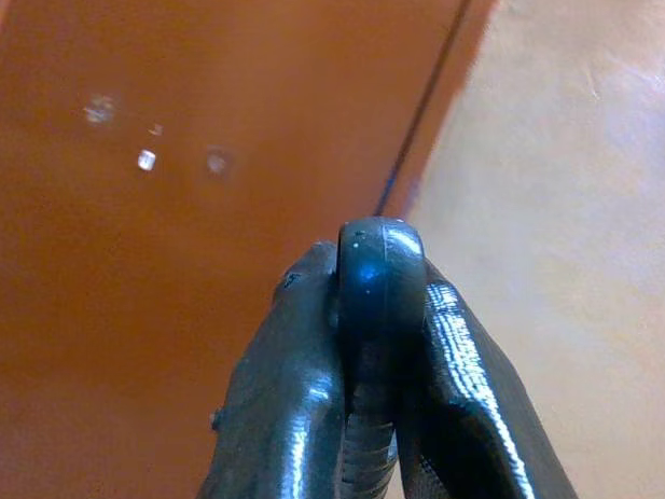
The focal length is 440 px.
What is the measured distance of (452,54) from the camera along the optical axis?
0.601 m

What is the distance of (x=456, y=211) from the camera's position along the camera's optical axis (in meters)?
0.576

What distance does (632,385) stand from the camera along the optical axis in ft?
1.640

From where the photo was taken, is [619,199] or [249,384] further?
[619,199]

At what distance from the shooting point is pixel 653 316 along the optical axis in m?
0.501

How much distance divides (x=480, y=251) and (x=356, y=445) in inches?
20.27

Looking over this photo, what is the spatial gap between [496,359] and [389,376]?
0.054 ft

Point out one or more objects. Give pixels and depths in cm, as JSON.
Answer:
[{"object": "round black grip", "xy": [378, 273], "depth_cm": 6.6}]

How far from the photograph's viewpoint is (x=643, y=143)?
0.522 metres

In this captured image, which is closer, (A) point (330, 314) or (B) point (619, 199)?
(A) point (330, 314)

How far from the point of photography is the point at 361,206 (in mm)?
644

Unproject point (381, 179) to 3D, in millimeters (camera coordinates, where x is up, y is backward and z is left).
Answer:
(102, -639, -72)

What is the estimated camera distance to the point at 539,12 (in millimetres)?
563

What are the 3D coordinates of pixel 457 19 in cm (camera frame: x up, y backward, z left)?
(32.1, -60.6, -17.5)

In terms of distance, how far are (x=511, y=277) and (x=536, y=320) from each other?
0.058 meters

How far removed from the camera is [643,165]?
520 mm

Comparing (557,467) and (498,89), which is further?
(498,89)

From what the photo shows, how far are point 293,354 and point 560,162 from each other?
57.8 cm
